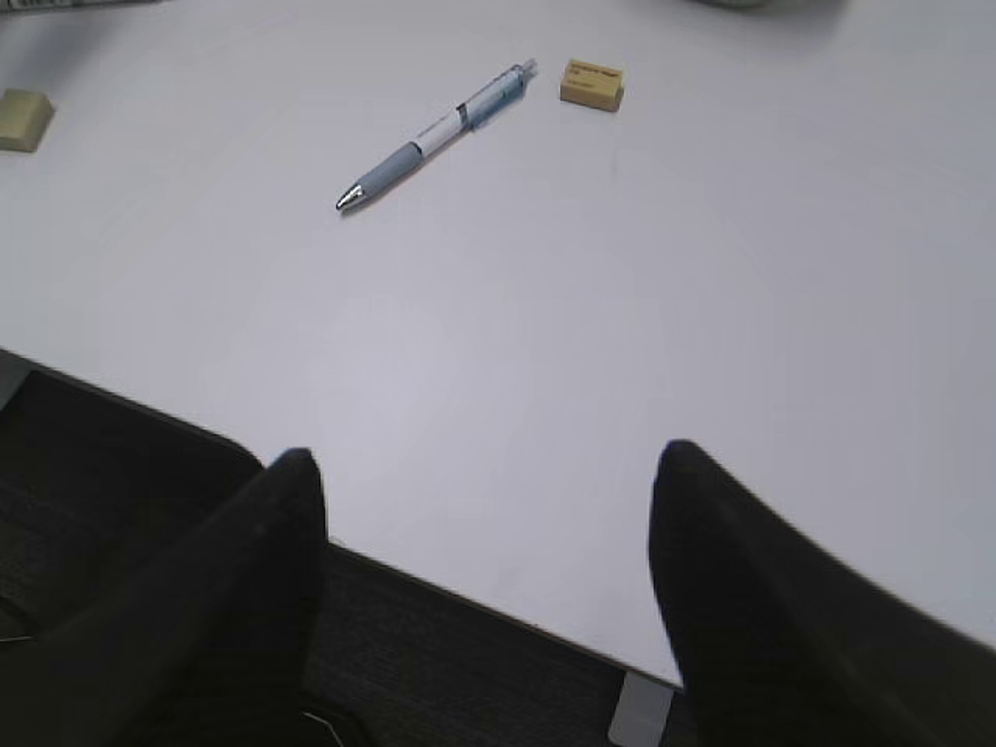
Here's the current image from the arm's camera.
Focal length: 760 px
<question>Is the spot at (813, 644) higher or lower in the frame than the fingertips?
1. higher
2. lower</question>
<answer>2. lower</answer>
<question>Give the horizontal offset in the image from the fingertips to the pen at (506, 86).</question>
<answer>Right 0.5 in</answer>
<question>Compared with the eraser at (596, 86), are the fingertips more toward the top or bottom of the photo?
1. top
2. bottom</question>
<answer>2. bottom</answer>
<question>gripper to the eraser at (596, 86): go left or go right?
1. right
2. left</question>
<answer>1. right</answer>
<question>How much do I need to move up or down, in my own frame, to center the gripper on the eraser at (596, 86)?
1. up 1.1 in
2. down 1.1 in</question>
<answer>1. up 1.1 in</answer>
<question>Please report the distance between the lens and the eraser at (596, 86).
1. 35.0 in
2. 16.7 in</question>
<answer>2. 16.7 in</answer>
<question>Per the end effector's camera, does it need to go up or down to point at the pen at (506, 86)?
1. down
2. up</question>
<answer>2. up</answer>
